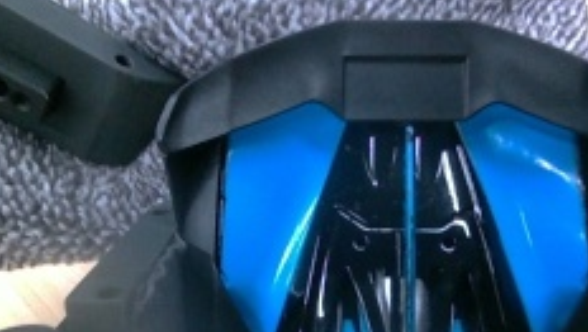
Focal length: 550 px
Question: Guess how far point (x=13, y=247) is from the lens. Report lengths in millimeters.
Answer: Approximately 111 millimeters.

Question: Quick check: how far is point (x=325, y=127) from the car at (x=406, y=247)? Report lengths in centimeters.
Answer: About 1.9 centimeters.

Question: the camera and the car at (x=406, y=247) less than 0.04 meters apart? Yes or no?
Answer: No.

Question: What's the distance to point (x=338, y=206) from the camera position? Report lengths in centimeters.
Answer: Roughly 7.3 centimeters from the viewpoint.

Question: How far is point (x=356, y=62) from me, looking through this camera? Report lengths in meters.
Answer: It's 0.074 meters away.

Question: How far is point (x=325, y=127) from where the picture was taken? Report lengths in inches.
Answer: 2.9 inches, roughly.

